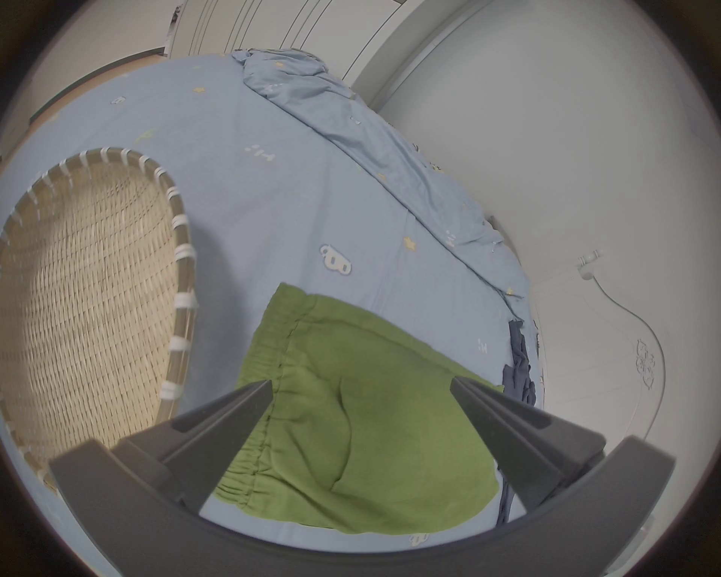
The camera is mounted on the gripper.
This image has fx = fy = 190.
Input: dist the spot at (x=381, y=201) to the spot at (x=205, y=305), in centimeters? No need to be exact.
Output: The distance is about 37 centimeters.
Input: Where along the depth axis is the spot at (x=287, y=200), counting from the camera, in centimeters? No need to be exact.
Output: Roughly 25 centimeters from the viewpoint.
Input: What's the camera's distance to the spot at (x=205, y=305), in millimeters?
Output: It's about 154 millimeters away.
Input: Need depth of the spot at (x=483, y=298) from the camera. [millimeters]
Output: Roughly 525 millimeters from the viewpoint.
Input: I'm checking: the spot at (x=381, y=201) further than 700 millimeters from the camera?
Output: No.
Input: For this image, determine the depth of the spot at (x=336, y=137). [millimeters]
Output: I'd say 378 millimeters.
